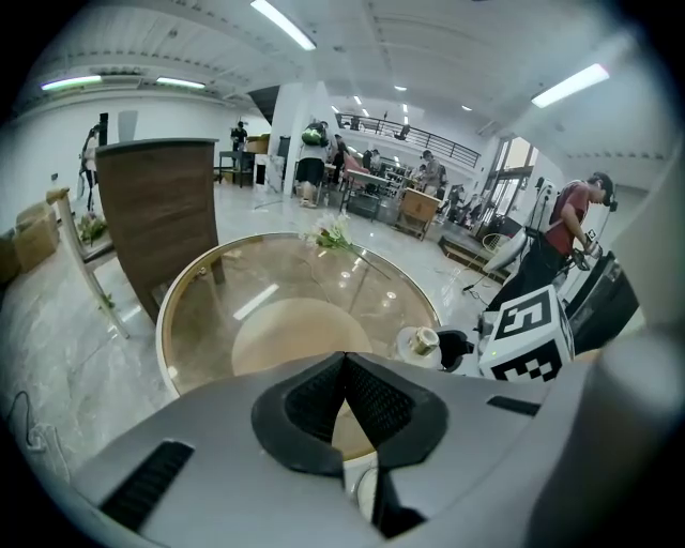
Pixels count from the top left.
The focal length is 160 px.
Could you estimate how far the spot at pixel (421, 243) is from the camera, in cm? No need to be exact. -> Roughly 255cm
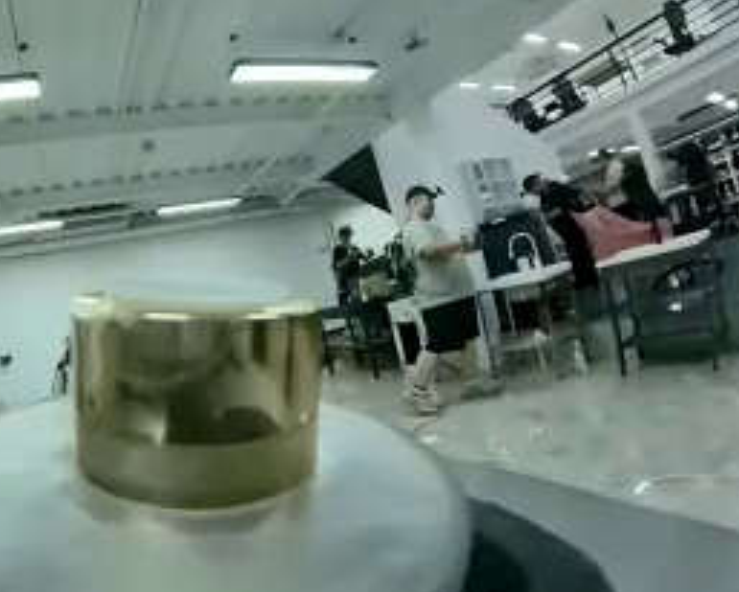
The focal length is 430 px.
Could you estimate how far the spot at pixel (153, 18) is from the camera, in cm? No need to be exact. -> Roughly 197cm
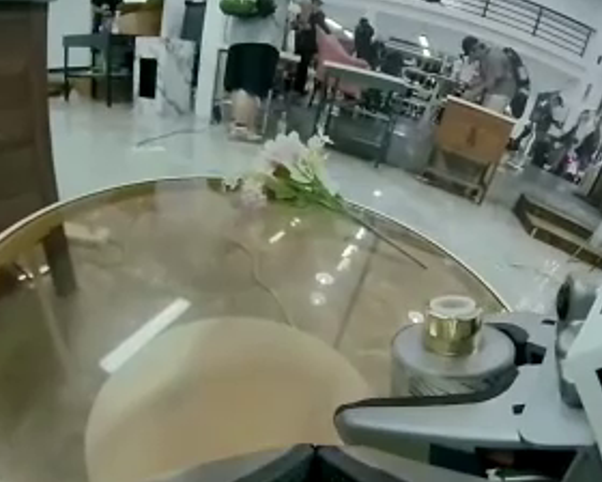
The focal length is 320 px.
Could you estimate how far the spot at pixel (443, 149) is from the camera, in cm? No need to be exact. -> Roughly 261cm
